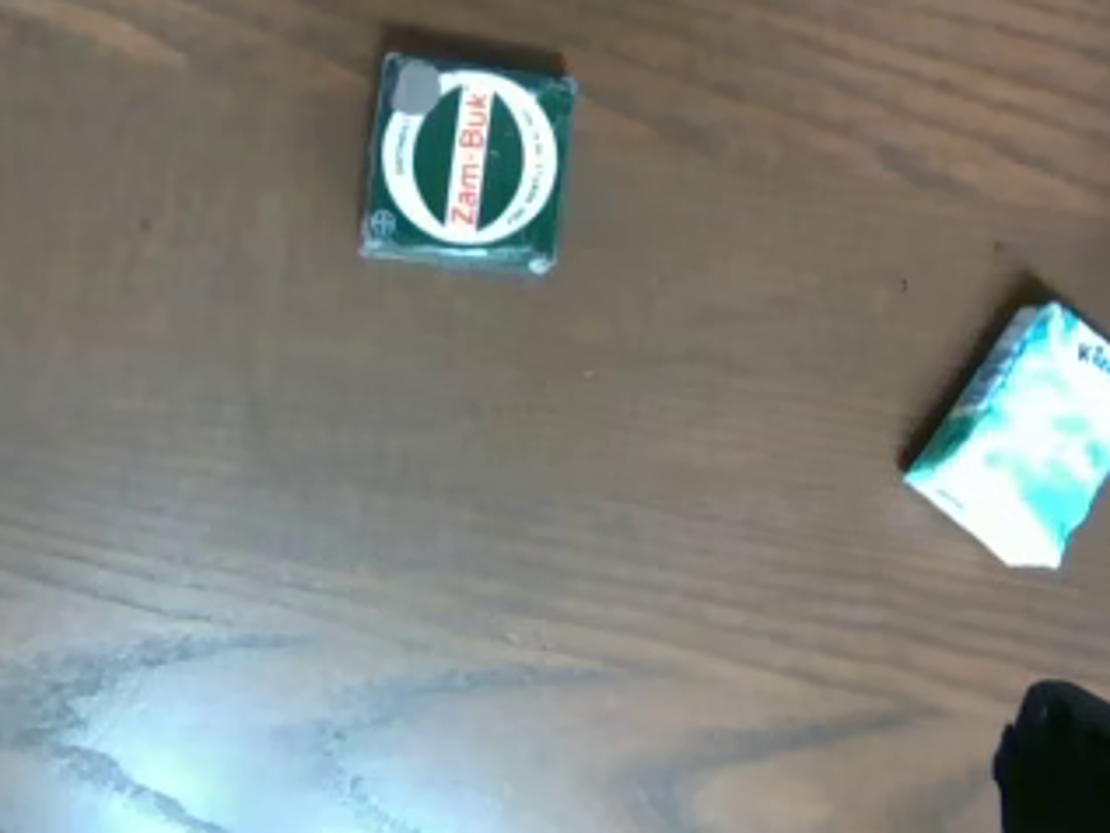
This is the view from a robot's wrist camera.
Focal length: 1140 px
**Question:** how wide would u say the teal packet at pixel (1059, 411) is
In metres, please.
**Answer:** 0.051

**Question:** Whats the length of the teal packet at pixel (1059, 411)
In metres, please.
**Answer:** 0.076

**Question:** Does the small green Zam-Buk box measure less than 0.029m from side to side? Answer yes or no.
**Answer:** no

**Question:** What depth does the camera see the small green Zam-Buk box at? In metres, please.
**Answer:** 0.363

